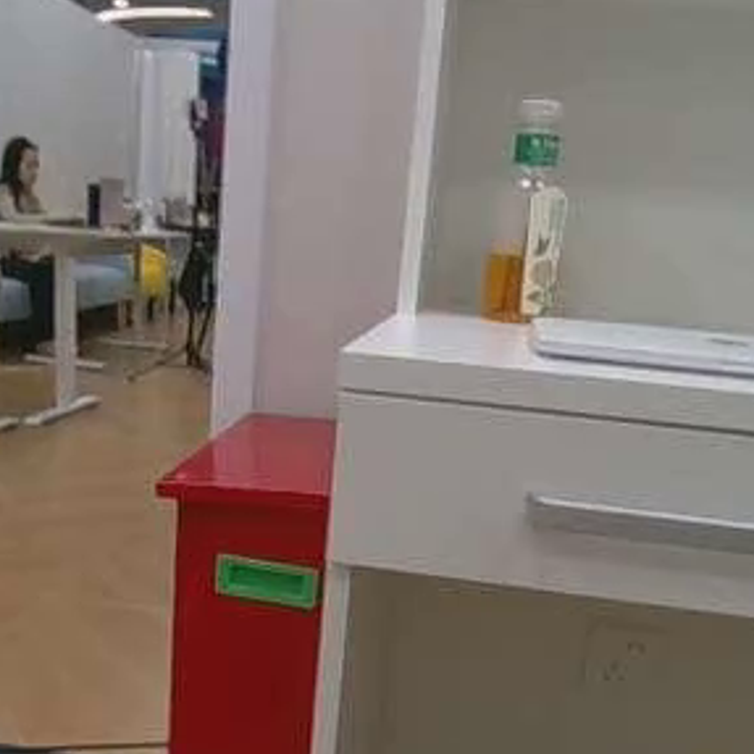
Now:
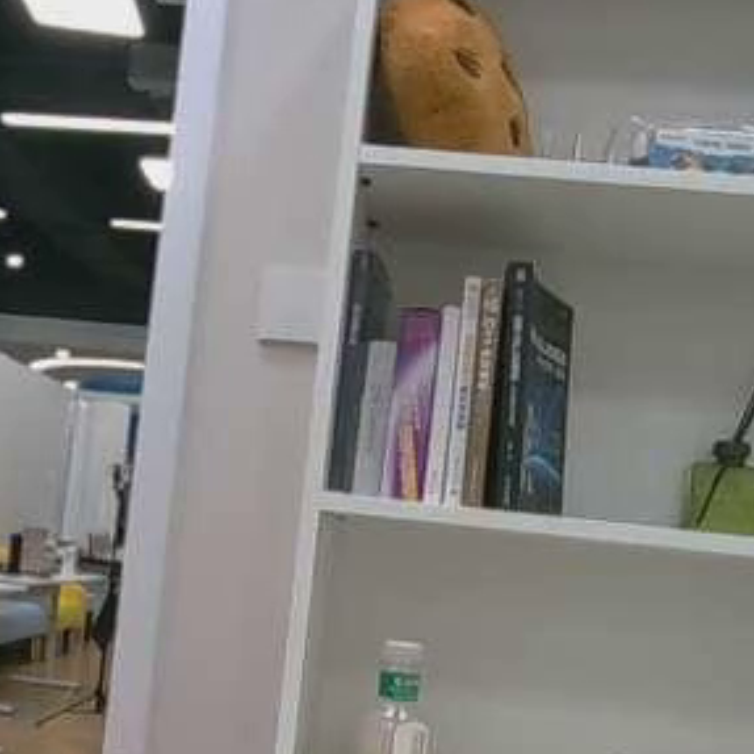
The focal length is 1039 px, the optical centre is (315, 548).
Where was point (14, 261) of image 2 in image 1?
out of view
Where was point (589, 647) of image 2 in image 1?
[739, 135]
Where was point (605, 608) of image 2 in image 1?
out of view
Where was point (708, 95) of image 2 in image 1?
out of view
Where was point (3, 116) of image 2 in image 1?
out of view
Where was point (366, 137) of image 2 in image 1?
out of view
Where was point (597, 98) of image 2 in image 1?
out of view
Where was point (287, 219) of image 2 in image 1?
out of view
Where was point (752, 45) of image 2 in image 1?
out of view
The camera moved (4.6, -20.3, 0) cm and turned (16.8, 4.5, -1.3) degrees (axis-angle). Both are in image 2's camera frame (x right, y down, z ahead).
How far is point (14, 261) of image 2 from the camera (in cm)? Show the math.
Same point in image 1: out of view, so can't triangulate
Depth by eye ≈ 589.4 cm
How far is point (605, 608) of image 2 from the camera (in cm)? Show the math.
Same point in image 1: out of view, so can't triangulate
Depth by eye ≈ 118.9 cm
